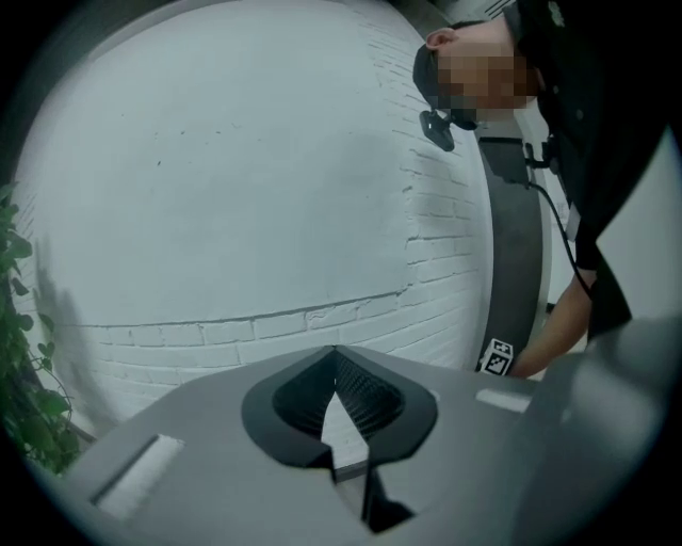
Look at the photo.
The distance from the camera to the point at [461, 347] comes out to 55.6 cm.
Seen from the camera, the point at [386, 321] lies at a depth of 41.3 cm.
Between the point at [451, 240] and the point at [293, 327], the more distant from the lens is the point at [451, 240].
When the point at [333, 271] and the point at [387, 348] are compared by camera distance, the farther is the point at [387, 348].
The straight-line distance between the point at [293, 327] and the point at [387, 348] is 26.8 cm.
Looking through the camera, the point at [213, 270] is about 27.5 cm away.
